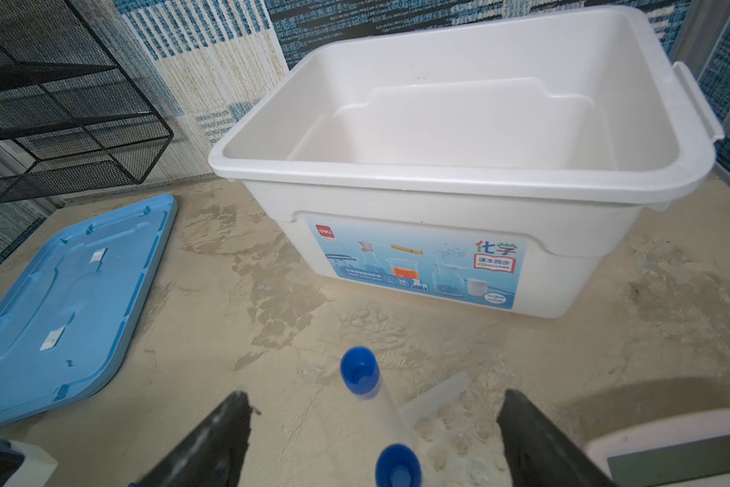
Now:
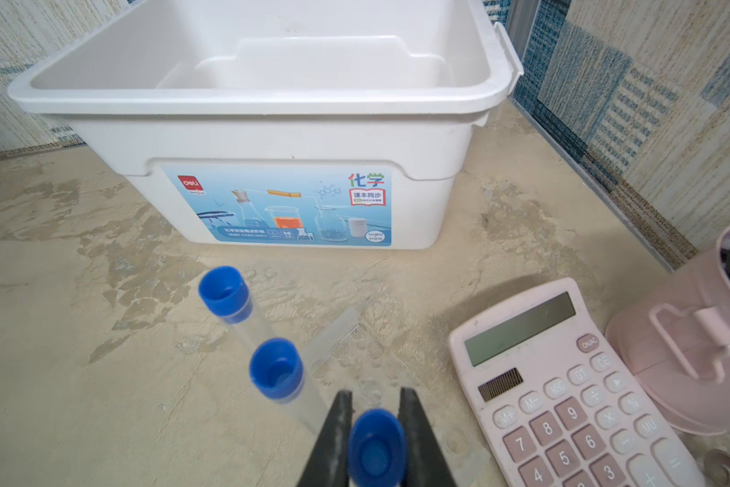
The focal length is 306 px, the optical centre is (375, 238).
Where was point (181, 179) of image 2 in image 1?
[317, 227]
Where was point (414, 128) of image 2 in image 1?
[564, 208]
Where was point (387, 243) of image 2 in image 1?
[508, 306]
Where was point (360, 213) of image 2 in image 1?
[482, 276]
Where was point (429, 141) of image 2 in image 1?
[581, 221]
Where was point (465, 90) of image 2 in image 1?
[644, 176]
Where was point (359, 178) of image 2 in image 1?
[488, 245]
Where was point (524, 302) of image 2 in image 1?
[700, 427]
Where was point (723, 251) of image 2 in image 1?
out of view
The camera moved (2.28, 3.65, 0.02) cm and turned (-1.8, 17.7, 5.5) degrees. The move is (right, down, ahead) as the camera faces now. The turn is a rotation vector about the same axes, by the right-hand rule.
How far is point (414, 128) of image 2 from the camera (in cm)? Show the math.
In image 1: (564, 208)
Lens distortion: small, but non-square pixels can throw off triangulation
Estimated depth ~ 19.5 cm
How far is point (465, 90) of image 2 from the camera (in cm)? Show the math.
In image 1: (644, 176)
Lens distortion: small, but non-square pixels can throw off triangulation
Estimated depth ~ 17.2 cm
